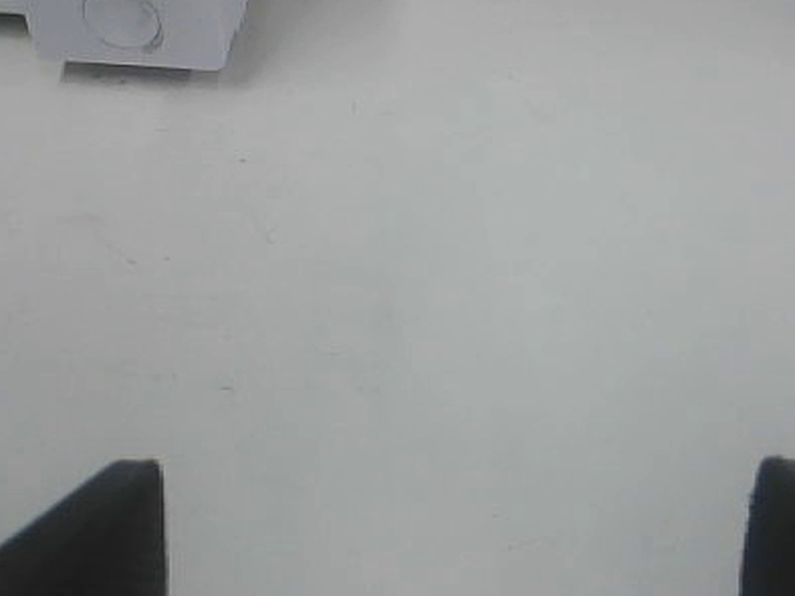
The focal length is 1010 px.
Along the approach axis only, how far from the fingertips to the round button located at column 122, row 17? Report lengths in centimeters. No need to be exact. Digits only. 39
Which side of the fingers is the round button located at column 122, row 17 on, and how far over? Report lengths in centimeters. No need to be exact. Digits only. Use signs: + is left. 15
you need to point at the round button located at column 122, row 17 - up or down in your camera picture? up
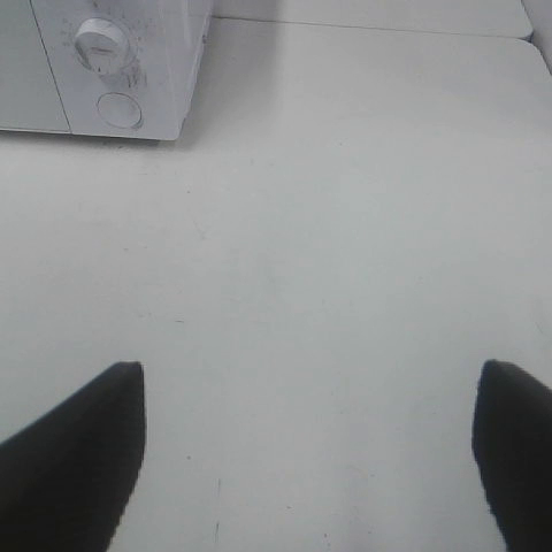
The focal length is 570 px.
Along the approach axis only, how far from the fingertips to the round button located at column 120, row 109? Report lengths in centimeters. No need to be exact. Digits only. 39
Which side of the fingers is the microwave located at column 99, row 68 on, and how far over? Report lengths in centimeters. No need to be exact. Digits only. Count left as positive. 15
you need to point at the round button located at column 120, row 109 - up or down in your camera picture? up
